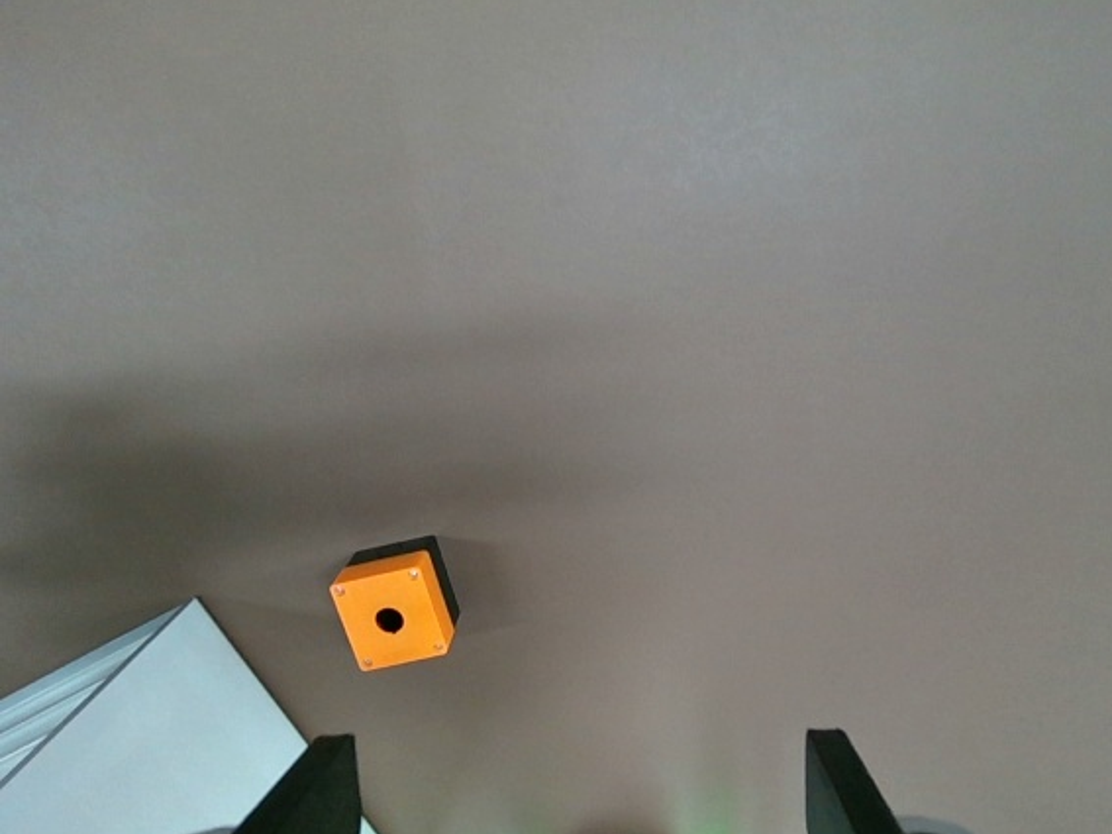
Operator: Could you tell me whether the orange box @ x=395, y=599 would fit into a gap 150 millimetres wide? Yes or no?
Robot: yes
